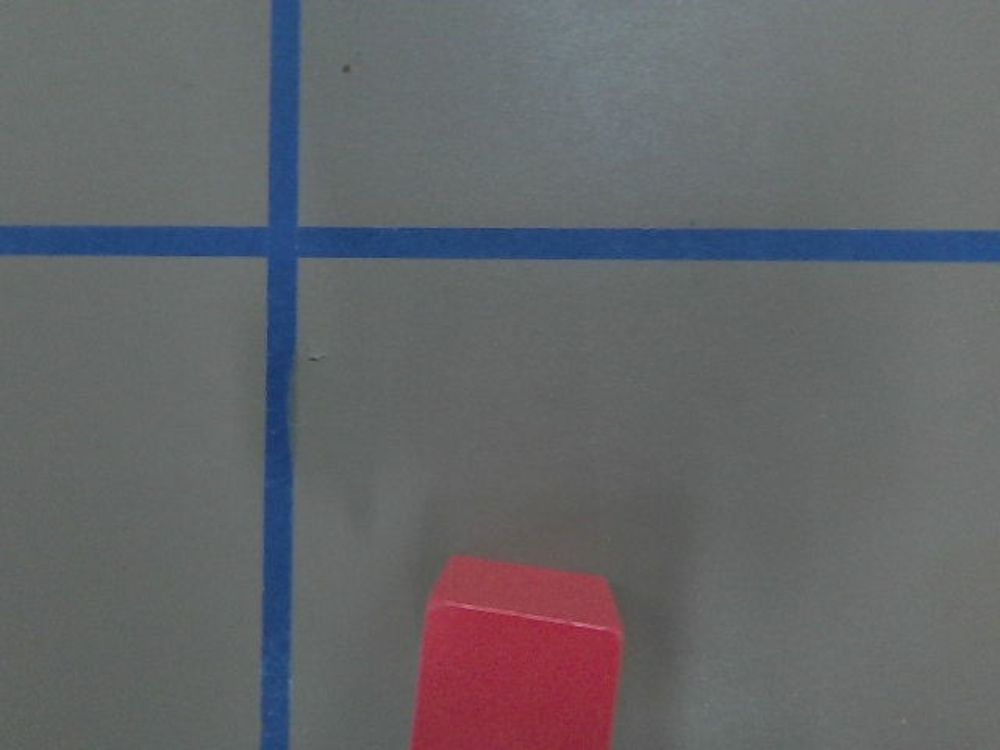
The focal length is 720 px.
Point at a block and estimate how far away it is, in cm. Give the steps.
Location: (522, 641)
Opposite edges: (423, 651), (617, 671)
Size in the image = √((617 − 423)² + (671 − 651)²) = 195 px
Physical size ≈ 4.7 cm
Distance from the camera = focal length × physical size ÷ size in the image = 720 × 4.7 ÷ 195 = 17.4 cm
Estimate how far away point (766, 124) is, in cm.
22.7
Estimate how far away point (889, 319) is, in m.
0.225
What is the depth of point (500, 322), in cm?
23.2
